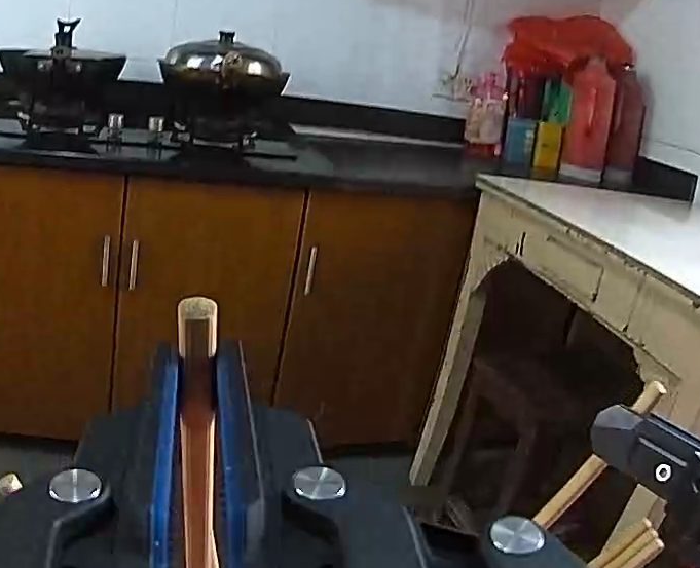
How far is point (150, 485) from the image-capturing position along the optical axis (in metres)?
0.08

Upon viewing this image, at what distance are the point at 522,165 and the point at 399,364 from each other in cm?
68.6

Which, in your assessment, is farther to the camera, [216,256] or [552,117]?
[552,117]

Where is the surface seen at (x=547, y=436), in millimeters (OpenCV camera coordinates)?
(377, 286, 1130)

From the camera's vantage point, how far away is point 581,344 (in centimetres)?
143.2

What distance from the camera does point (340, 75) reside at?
1.75m

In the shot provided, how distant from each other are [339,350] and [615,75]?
1.12 metres

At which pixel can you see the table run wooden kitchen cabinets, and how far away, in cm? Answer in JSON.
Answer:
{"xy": [38, 296], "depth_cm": 118.2}

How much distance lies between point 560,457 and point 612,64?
111.3cm

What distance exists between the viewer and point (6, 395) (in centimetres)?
124.9

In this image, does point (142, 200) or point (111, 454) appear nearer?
point (111, 454)

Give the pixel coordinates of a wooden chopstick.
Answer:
(197, 522)

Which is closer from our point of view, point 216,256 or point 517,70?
point 216,256

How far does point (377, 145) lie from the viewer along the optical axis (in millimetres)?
1678

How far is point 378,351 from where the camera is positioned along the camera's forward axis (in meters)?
1.48

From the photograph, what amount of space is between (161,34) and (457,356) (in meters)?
1.12

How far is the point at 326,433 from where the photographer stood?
1.54 metres

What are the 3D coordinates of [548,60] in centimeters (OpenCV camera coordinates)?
(61.0, -62.6, 173.0)

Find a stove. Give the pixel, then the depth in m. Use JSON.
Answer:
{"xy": [144, 140], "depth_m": 1.263}

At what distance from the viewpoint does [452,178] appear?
144.4 centimetres
